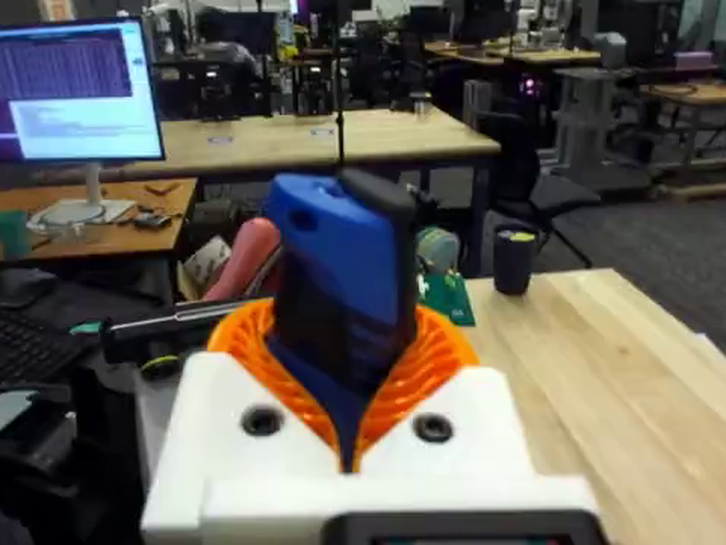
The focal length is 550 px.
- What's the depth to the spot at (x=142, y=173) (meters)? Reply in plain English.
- Maybe 2.02m.
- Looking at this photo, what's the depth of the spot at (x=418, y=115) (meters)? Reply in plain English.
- Its depth is about 2.75m.
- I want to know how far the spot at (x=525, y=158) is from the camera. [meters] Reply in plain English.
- The spot at (x=525, y=158) sits about 2.46m away.
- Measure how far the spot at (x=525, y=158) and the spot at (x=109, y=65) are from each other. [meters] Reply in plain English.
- 1.74m
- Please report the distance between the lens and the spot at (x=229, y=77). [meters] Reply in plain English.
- Roughly 2.91m.
